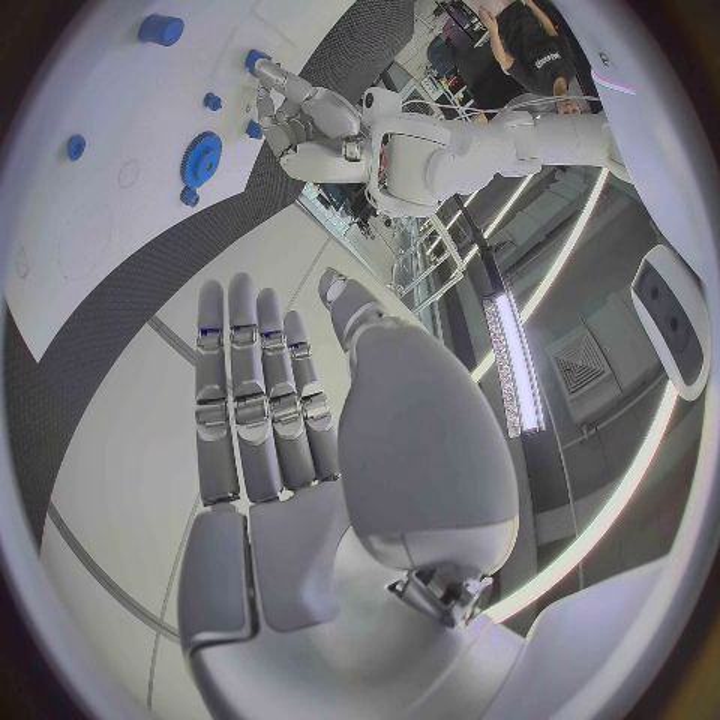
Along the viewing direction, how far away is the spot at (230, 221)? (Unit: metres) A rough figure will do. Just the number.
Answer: 0.35
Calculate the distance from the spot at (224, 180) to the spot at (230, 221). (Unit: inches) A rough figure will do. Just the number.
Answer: 5
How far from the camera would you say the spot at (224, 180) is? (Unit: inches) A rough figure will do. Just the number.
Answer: 9
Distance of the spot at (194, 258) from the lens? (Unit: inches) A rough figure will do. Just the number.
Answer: 12
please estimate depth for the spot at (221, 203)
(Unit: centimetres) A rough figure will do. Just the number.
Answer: 27
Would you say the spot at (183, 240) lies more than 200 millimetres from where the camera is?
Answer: Yep
